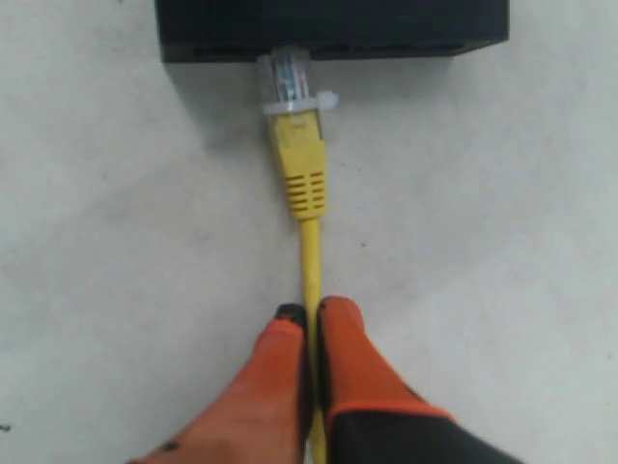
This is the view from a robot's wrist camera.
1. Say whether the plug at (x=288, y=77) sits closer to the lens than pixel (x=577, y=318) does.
yes
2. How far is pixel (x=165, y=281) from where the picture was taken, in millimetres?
approximately 126 millimetres
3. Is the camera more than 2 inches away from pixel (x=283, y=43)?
yes
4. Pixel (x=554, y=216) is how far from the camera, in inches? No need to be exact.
approximately 6 inches
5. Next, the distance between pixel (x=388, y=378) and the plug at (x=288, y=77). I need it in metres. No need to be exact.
approximately 0.07 metres
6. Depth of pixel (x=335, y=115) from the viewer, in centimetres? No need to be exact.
approximately 13 centimetres
